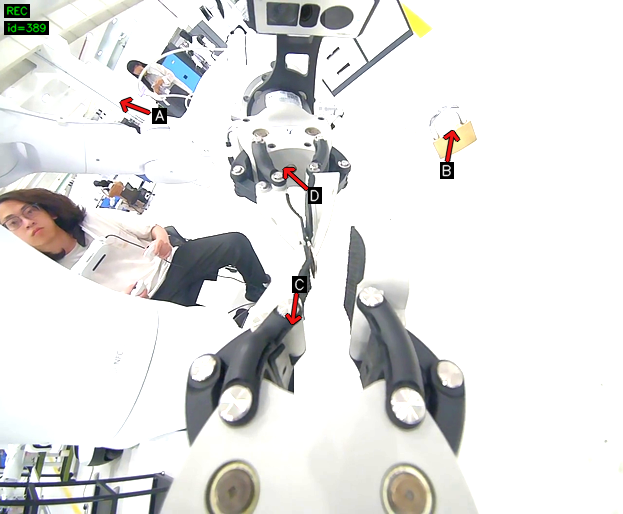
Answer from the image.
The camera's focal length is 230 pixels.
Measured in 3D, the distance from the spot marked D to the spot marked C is 13.4 cm.
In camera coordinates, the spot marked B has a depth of 25.9 cm.
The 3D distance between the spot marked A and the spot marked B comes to 508.5 cm.
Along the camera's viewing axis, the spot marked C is 8.0 cm out.
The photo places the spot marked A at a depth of 344.4 cm.
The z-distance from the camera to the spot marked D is 18.1 cm.
